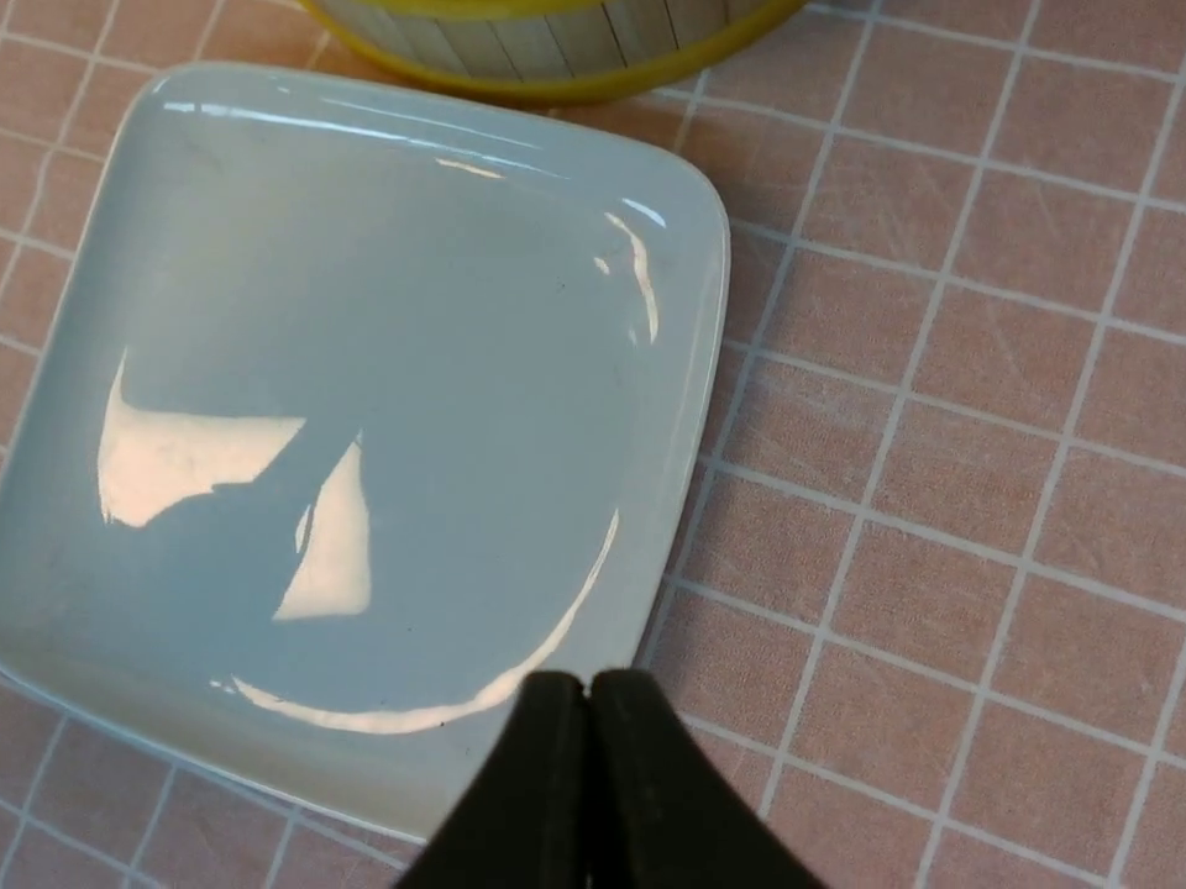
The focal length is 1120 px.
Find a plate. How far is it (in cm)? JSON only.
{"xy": [330, 522], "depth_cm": 38.6}
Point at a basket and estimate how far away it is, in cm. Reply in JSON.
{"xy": [500, 51], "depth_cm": 36.3}
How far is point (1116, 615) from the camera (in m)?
0.324
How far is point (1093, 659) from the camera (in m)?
0.324
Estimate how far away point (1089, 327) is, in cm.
33.9
